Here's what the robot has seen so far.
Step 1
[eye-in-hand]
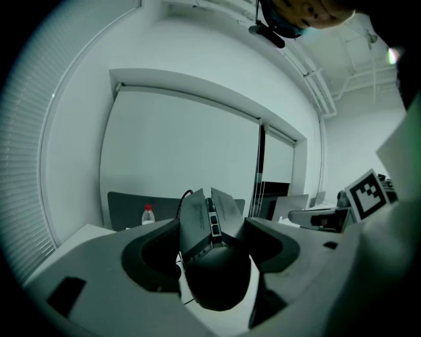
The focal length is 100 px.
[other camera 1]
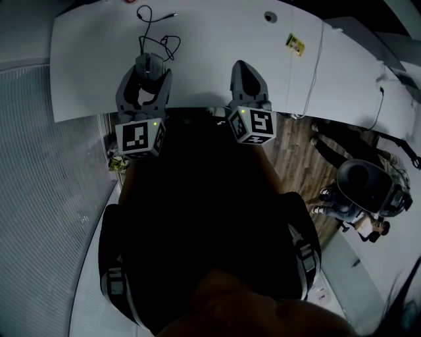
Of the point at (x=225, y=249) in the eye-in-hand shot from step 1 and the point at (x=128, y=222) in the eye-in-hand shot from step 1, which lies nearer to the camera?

the point at (x=225, y=249) in the eye-in-hand shot from step 1

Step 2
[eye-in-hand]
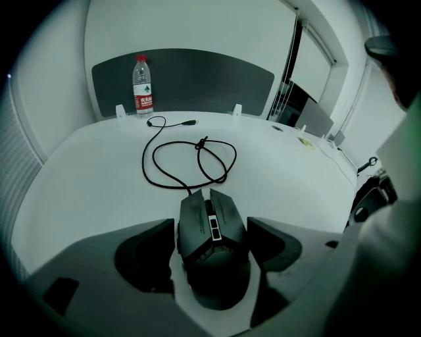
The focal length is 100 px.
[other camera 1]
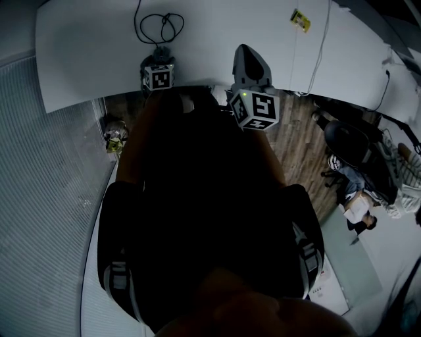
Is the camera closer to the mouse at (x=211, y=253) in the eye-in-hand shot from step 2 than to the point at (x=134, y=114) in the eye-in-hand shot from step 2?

yes

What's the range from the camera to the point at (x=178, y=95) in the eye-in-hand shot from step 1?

632 millimetres

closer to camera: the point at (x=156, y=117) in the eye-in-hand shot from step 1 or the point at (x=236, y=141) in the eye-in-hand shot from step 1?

the point at (x=156, y=117) in the eye-in-hand shot from step 1

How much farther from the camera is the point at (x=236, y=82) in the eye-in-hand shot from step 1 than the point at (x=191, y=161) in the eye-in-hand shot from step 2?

452 millimetres

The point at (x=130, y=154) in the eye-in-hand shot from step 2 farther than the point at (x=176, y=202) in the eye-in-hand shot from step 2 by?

46 millimetres

